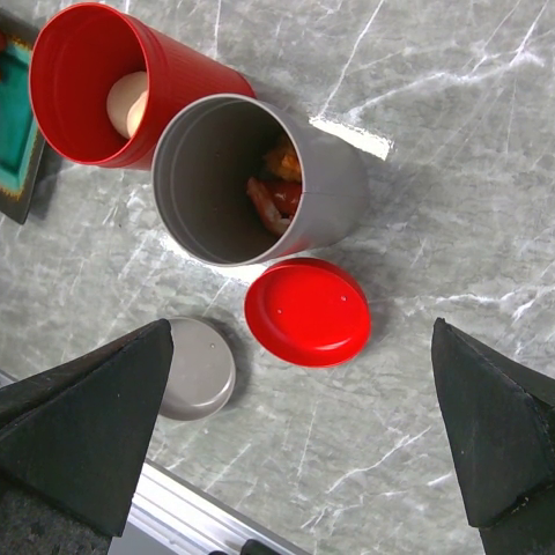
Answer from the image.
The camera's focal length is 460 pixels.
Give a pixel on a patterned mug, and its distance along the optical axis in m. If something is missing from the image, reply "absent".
absent

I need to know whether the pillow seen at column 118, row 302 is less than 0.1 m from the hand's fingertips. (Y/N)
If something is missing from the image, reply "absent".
absent

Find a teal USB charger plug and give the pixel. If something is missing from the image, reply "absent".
absent

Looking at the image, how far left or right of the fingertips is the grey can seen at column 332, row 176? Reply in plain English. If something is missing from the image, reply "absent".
Measured left/right from the fingertips, the grey can seen at column 332, row 176 sits 0.015 m to the right.

